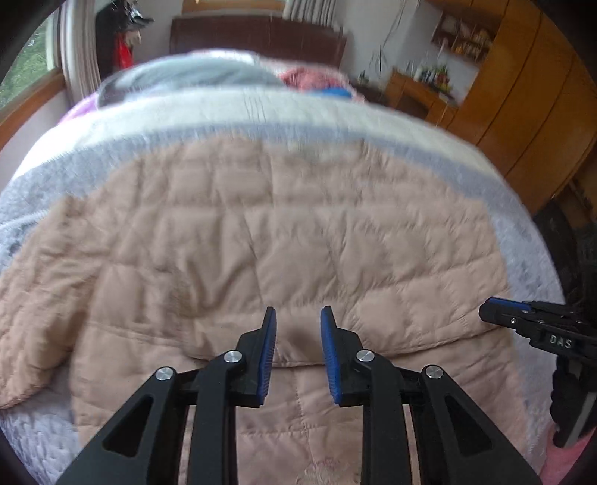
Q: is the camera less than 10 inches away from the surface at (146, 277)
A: yes
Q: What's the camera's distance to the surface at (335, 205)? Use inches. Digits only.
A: 8.8
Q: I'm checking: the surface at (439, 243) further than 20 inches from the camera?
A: no
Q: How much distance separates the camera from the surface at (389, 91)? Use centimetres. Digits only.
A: 209.9
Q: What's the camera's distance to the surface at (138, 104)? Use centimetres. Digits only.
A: 32.1
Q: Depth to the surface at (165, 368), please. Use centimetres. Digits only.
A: 6.4
